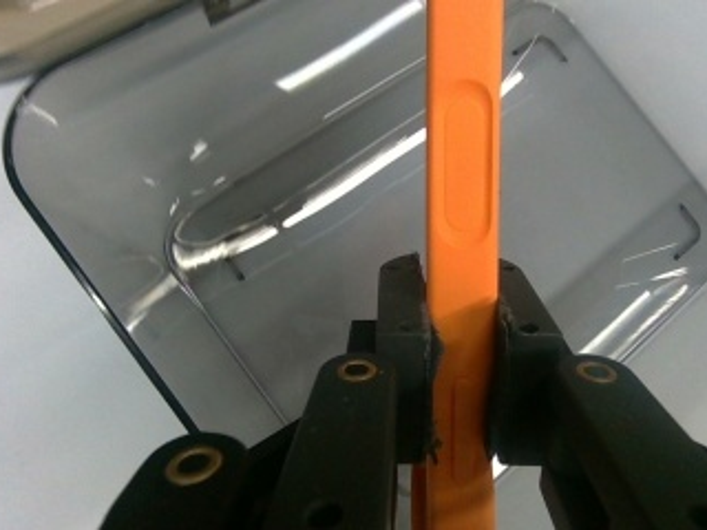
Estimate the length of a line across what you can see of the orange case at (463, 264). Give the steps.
Actual span ≈ 1.2 cm
Opposite edges: (429, 264), (495, 265)
Span in pixels = sqrt((495 - 429)^2 + (265 - 264)^2) = 66 px
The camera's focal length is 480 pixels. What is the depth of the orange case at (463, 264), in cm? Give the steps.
Depth = focal length * actual span / span in pixels = 480 * 1.2 / 66 = 8.7 cm
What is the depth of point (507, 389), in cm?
8.0
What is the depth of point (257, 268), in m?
0.196
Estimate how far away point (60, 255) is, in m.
0.184
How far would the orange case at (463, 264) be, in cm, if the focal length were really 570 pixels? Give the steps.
Depth = focal length * actual span / span in pixels = 570 * 1.2 / 66 = 10.4 cm
